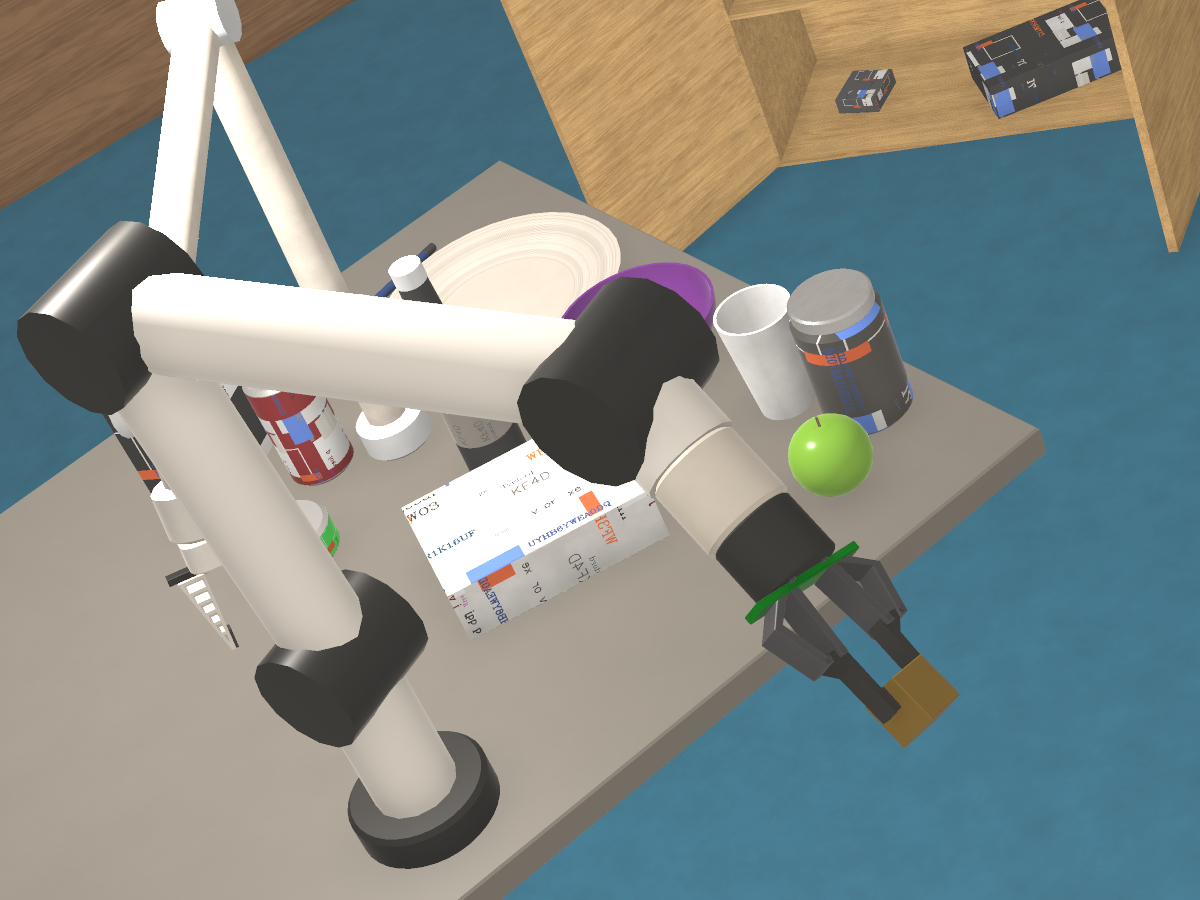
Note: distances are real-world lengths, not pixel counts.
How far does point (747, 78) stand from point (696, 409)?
2415mm

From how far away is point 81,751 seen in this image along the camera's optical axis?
86.42 inches

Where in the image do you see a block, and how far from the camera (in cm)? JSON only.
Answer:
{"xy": [917, 700], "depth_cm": 148.2}

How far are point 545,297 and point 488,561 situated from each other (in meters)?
0.452

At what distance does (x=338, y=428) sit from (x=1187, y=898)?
3.409ft

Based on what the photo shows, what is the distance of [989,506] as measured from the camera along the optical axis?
3.196m

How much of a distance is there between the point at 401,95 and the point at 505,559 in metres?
2.645

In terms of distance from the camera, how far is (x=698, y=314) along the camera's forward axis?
1563mm

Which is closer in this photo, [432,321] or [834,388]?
[432,321]

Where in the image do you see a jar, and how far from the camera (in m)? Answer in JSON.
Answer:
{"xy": [849, 349], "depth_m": 2.084}

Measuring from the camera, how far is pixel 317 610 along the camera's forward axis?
5.930 ft

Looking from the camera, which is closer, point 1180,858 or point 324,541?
point 324,541

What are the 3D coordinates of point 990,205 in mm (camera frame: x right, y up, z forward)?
(586, 367, 3699)

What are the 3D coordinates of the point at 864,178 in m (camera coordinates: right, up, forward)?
(0.415, 0.426, 3.871)

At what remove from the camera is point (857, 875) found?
280.5 cm

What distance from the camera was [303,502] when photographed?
2.304 meters

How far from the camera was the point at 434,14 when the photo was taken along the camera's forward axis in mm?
4826

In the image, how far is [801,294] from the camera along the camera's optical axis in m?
2.112

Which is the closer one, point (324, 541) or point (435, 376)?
point (435, 376)
